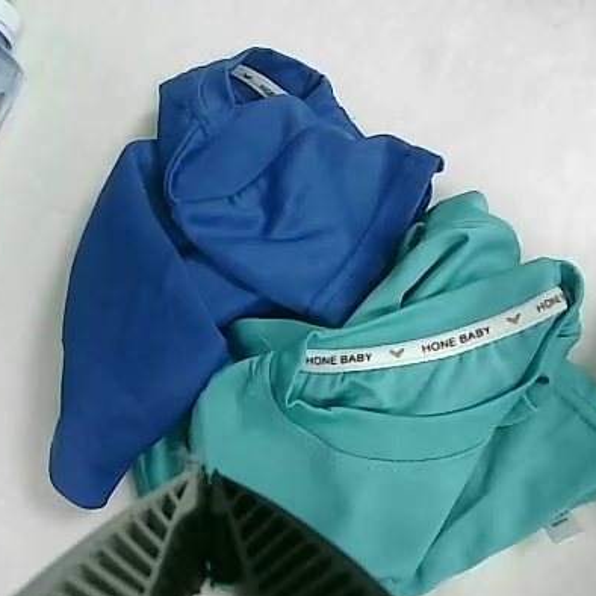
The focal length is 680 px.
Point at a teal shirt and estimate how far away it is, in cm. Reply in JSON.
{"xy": [430, 462], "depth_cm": 27.7}
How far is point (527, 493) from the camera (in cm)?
29.5
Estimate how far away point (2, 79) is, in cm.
41.7
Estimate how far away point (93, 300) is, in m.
0.333
